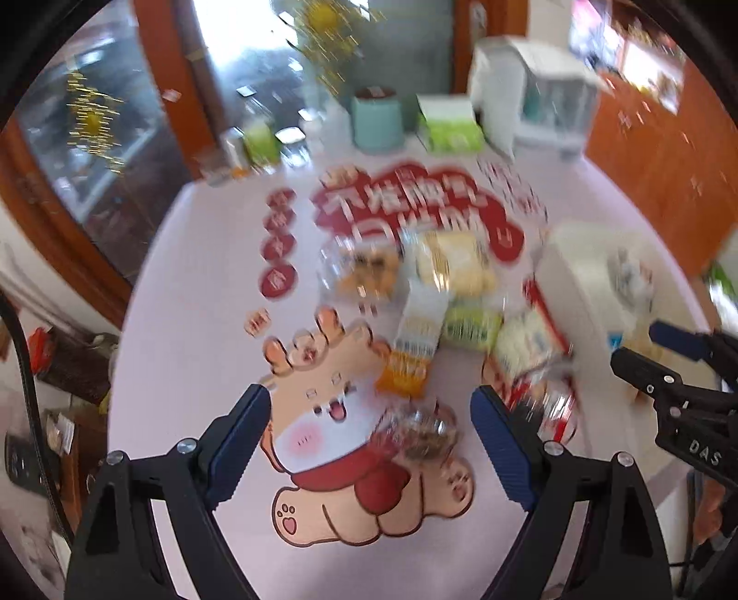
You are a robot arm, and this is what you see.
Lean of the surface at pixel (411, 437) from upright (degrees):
90
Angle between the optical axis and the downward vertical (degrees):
34
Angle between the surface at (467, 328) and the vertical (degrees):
66
